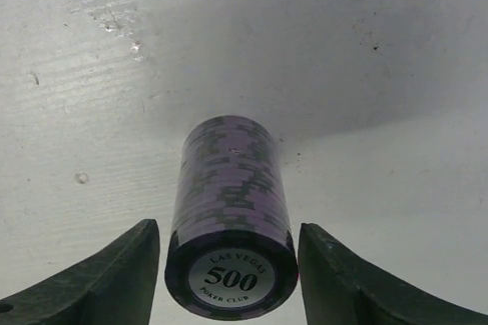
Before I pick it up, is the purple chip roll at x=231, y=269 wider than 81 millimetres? no
